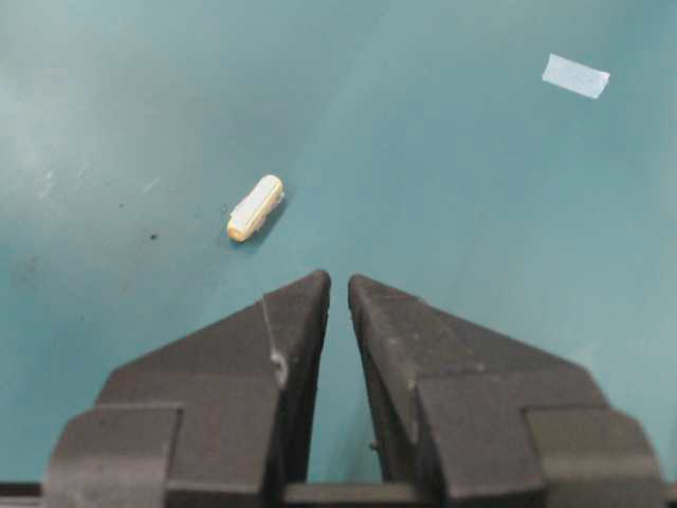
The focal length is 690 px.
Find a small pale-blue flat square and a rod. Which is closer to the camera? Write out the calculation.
Small pale-blue flat square: at (577, 74), depth: about 30.3 cm
Rod: at (255, 207), depth: about 22.2 cm
Depths: 22.2 < 30.3
Answer: rod
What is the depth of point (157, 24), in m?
0.26
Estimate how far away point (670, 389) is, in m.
0.23
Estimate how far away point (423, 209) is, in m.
0.25
